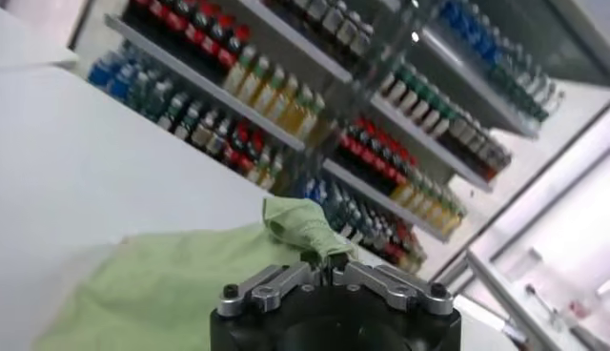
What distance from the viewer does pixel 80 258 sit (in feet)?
0.868

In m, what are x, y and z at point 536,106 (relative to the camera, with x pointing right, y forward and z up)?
(1.136, 1.532, 0.364)

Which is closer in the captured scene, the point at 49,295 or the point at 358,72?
the point at 49,295

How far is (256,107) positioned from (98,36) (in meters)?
0.827

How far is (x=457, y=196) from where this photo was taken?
72.58 inches

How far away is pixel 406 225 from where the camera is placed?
185.7 centimetres

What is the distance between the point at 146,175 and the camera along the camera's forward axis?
0.411m

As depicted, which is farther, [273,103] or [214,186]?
[273,103]

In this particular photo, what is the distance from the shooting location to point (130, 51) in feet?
4.570

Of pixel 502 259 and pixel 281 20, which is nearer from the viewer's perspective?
pixel 281 20

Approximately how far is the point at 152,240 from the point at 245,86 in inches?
42.40

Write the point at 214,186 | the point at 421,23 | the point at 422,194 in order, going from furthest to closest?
1. the point at 422,194
2. the point at 421,23
3. the point at 214,186

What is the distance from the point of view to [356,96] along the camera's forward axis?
4.122 ft

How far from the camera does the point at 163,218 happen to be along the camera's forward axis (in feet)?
1.198

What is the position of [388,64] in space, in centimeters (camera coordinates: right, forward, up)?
(32.4, 121.9, 45.1)

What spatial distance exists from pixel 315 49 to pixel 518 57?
97.4cm

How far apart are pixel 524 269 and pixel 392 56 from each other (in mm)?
1204

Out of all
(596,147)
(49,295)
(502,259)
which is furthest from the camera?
(502,259)

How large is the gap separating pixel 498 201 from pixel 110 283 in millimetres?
1760

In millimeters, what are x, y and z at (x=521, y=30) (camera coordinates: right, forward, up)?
(1023, 1470, 705)

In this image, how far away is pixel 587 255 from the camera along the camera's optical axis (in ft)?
8.658

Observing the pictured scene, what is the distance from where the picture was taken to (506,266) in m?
2.627

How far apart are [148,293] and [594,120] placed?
1887mm
